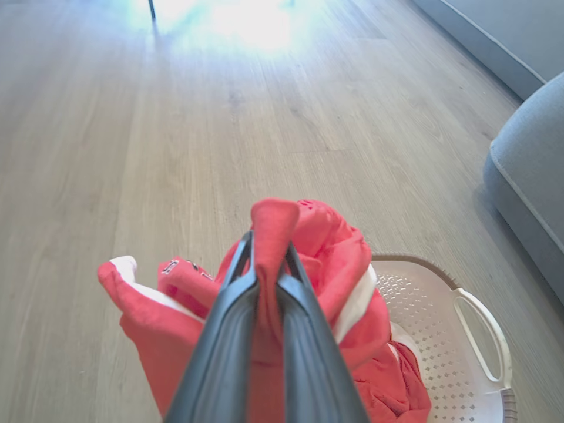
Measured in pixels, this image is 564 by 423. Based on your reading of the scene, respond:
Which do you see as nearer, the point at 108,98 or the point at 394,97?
the point at 108,98

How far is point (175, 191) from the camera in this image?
0.602 m

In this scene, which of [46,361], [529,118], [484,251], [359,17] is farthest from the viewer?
[359,17]

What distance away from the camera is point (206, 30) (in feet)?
3.271

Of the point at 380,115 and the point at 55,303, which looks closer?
the point at 55,303

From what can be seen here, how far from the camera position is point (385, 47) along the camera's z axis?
3.461 feet

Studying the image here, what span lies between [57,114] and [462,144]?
1070 mm

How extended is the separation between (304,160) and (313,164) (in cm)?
2.4

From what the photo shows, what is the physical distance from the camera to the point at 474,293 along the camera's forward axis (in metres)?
0.535

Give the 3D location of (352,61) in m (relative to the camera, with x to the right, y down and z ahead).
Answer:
(0.241, -0.519, 0.974)

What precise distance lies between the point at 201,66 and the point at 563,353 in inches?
42.94

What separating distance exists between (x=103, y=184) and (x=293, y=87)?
0.582m

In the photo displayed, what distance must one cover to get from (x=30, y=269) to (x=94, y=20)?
0.967 meters

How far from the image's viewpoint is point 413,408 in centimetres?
38.8

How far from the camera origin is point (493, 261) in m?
0.581

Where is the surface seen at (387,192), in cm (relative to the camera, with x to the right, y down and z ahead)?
(23.7, -4.3, 65.4)

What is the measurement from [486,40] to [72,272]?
1366mm

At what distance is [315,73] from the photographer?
0.909m

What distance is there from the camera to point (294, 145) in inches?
28.00

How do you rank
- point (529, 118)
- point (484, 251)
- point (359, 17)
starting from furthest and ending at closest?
point (359, 17) > point (484, 251) > point (529, 118)

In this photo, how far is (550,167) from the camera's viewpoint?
468mm

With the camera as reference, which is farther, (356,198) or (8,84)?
(8,84)

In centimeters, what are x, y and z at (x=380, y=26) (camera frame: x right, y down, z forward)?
(40.7, -76.9, 115.8)
